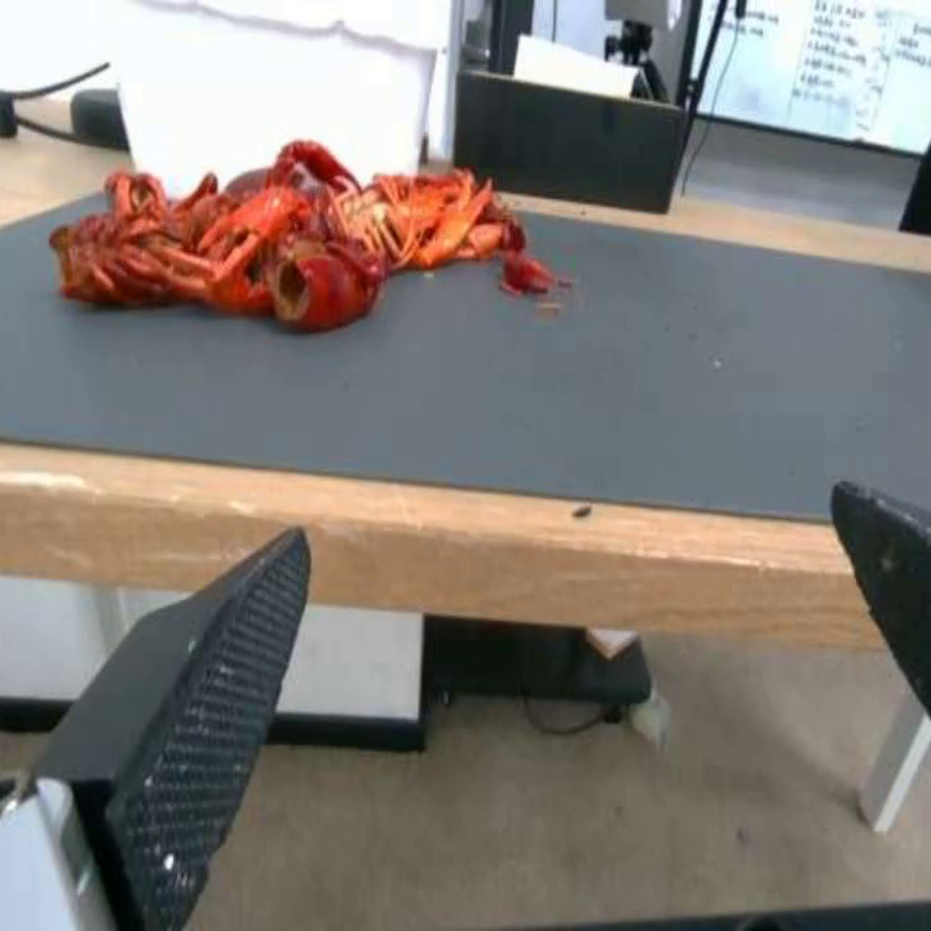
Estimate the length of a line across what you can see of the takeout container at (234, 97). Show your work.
Real size: about 18.5 cm
Opposite edges: (120, 97), (427, 97)
Apparent size = 427 - 120 = 307 px
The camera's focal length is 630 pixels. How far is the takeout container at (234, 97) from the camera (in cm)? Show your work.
Distance = focal length * real size / apparent size = 630 * 18.5 / 307 = 38.0 cm
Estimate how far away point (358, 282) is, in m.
0.275
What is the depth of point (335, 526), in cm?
16.7
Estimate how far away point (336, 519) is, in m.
0.167
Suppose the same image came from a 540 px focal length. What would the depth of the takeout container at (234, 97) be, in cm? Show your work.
Distance = focal length * real size / apparent size = 540 * 18.5 / 307 = 32.5 cm
